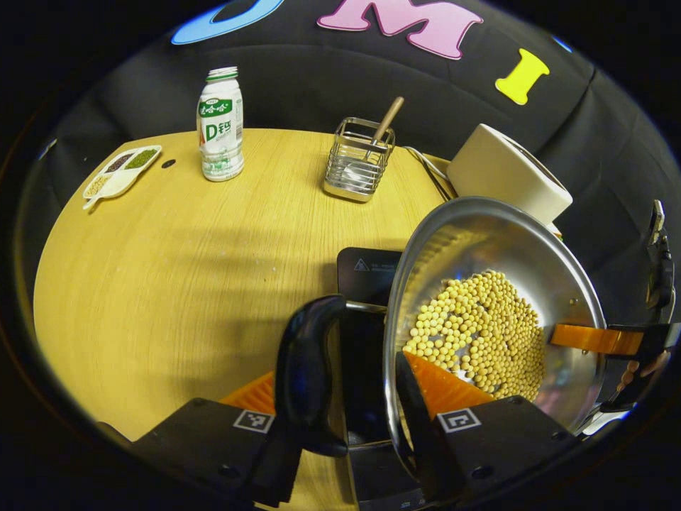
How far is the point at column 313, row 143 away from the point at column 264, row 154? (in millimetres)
111 millimetres
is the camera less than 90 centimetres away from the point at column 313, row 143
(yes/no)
yes
